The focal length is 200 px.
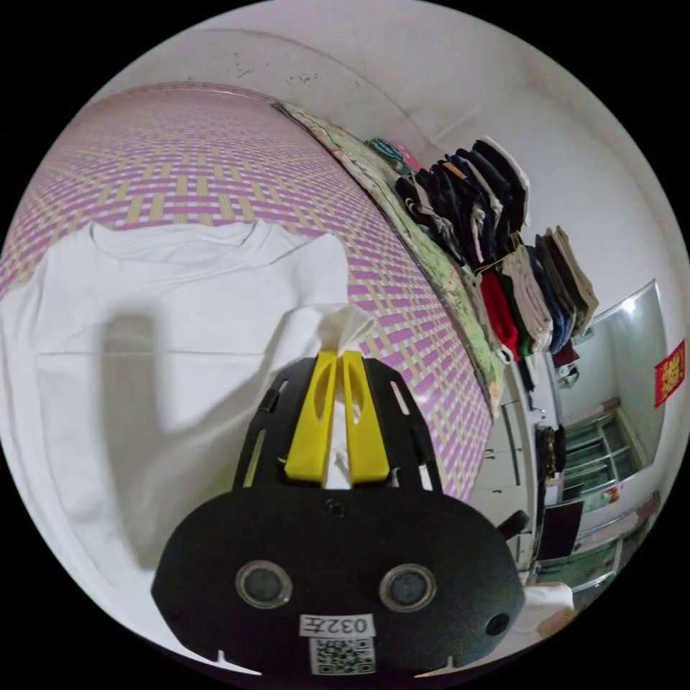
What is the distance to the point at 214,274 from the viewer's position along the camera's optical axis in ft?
0.52

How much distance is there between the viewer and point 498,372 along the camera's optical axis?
1.913 ft

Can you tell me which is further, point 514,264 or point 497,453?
point 497,453

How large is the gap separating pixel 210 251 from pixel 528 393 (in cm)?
228.1

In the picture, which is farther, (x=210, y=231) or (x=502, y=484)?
(x=502, y=484)

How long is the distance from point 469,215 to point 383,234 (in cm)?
44.6

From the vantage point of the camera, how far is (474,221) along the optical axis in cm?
63.1

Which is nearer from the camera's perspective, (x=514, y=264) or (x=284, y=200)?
(x=284, y=200)

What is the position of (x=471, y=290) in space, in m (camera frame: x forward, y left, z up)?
(0.636, -0.447, 0.225)

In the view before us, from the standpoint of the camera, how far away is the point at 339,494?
50mm

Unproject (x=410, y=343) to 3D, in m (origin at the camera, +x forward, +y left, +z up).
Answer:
(0.350, -0.109, 0.017)

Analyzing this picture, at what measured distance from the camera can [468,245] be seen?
74.5 cm

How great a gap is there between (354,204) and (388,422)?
0.61 meters

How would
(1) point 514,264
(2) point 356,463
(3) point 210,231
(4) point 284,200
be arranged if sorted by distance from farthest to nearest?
1. (1) point 514,264
2. (4) point 284,200
3. (3) point 210,231
4. (2) point 356,463

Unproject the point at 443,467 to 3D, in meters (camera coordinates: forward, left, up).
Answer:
(0.284, -0.158, -0.189)

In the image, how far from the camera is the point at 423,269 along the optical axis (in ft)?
1.90

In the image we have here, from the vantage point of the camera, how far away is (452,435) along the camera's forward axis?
33.6 cm

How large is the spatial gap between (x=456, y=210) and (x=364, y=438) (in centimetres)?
86.1

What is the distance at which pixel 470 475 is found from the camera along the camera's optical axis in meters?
0.34

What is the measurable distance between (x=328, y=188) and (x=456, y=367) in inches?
22.14

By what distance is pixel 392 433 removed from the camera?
0.248 feet

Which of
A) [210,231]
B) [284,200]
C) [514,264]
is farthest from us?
[514,264]

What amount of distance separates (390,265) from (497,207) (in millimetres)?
594
